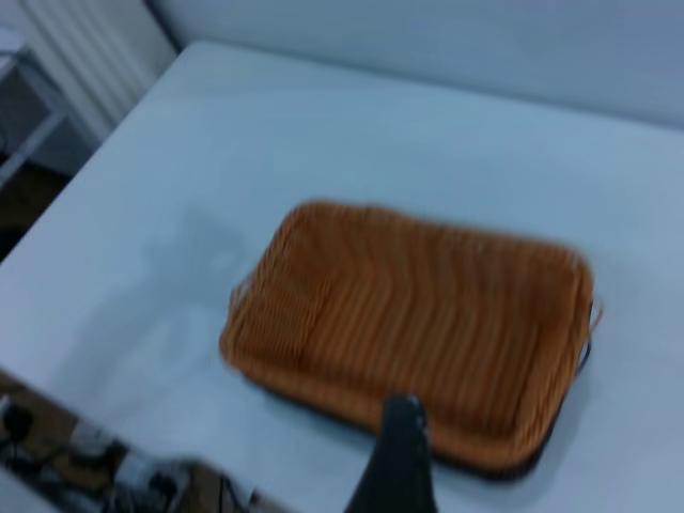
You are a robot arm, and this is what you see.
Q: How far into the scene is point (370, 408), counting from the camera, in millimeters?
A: 528 mm.
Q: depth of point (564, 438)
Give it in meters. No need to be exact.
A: Looks like 0.59 m.
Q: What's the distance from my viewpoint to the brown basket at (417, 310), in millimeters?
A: It's about 681 mm away.
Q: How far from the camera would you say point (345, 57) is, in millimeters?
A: Close to 930 mm.
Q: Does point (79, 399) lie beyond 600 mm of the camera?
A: yes
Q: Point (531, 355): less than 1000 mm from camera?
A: yes
